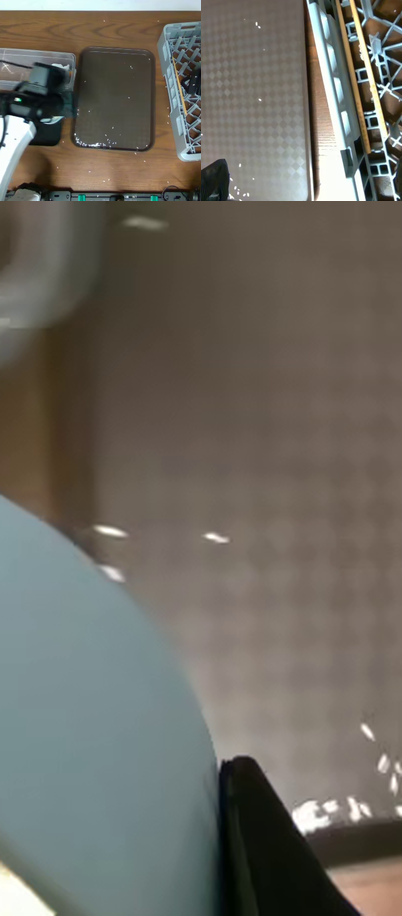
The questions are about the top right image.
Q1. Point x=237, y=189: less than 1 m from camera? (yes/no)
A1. Yes.

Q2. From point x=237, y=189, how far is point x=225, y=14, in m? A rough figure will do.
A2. 0.33 m.

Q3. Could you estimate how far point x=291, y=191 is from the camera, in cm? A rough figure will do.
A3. 34 cm.

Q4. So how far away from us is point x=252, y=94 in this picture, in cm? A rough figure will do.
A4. 36 cm.

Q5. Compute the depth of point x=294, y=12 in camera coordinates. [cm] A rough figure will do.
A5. 32 cm.

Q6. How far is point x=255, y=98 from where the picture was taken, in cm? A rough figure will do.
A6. 36 cm.

